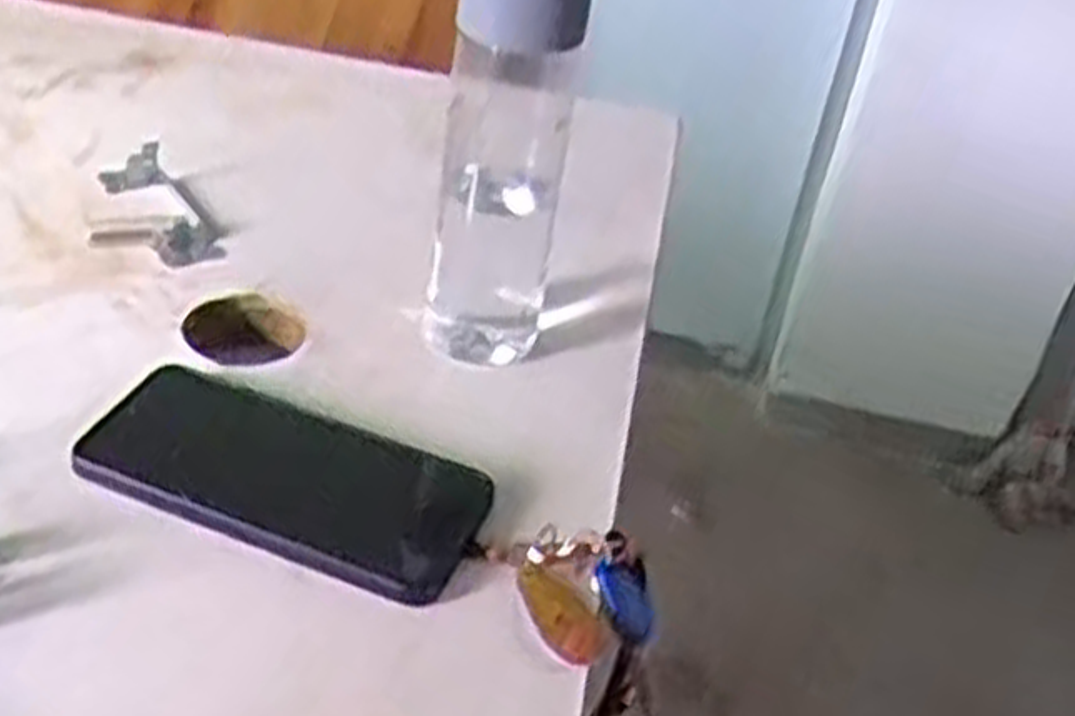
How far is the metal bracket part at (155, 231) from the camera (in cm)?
71.3
